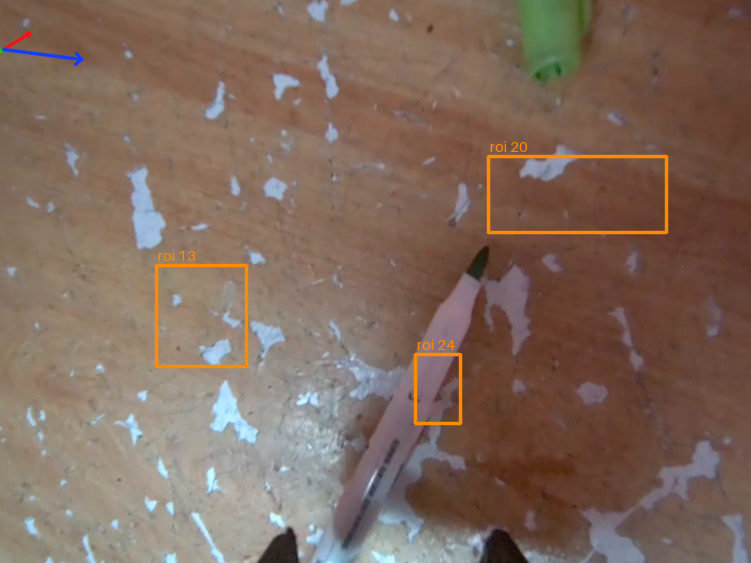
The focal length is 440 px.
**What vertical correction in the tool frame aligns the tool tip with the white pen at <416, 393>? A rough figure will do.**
up: 21mm

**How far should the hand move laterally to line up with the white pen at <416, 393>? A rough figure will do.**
right: 7mm

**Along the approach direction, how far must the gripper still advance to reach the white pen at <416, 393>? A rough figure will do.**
about 25mm

